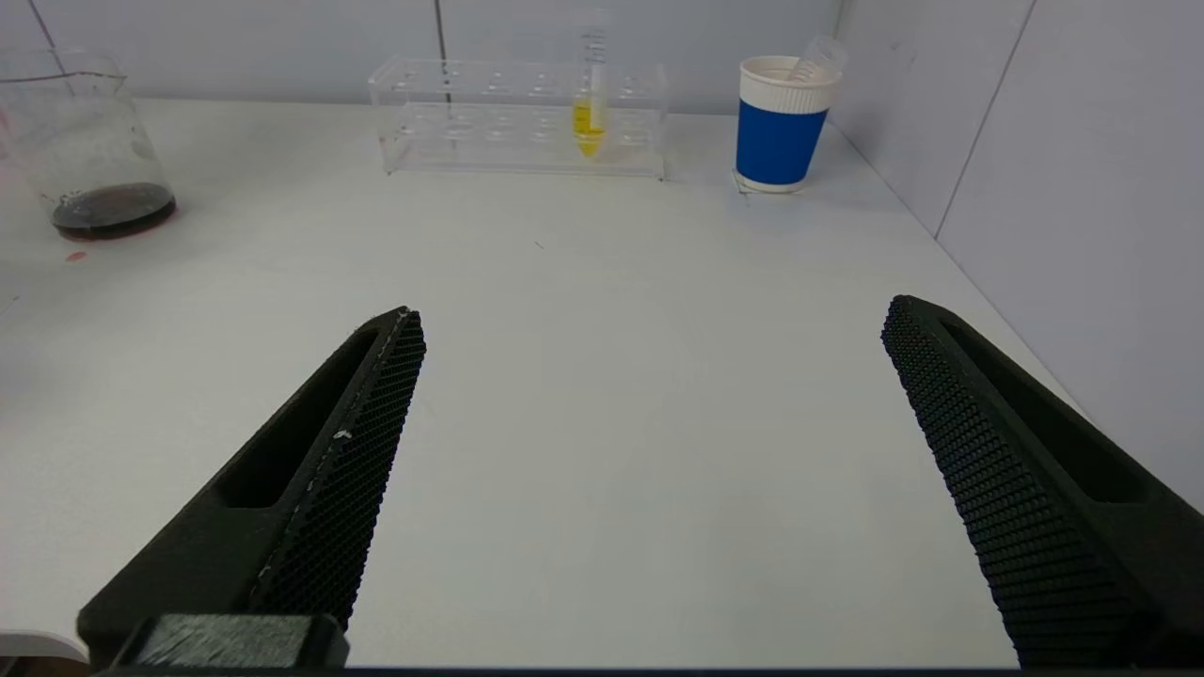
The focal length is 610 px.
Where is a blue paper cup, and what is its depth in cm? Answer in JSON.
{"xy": [784, 104], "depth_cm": 45.3}
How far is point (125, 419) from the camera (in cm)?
28.7
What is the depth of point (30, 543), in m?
0.235
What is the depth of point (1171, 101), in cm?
27.0
